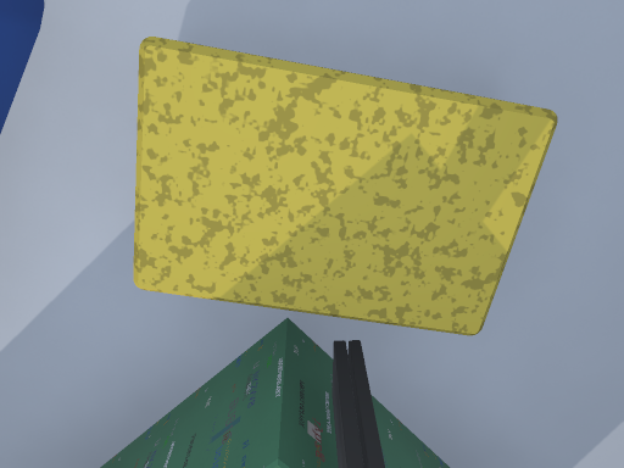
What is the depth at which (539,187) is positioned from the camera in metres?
0.144

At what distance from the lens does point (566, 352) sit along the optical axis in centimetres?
16.8

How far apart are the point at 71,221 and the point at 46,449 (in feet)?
0.344

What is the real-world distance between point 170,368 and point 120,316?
2.8 cm

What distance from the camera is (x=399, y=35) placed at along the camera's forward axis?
12.6cm

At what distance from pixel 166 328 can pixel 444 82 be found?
0.416ft

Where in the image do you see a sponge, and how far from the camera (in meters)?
[327, 188], 0.110 meters

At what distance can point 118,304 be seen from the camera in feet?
0.515

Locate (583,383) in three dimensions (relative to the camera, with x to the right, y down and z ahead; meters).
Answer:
(0.108, 0.059, 0.173)

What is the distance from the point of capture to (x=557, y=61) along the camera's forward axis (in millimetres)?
130

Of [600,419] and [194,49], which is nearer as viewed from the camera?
[194,49]

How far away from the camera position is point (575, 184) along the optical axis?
143mm

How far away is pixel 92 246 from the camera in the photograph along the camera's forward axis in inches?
5.86

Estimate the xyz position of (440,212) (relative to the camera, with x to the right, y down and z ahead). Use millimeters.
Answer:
(33, -6, 113)

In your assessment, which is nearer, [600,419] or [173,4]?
[173,4]

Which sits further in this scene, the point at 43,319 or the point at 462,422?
the point at 462,422

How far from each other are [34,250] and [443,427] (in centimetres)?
16.9

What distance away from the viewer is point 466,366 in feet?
0.556
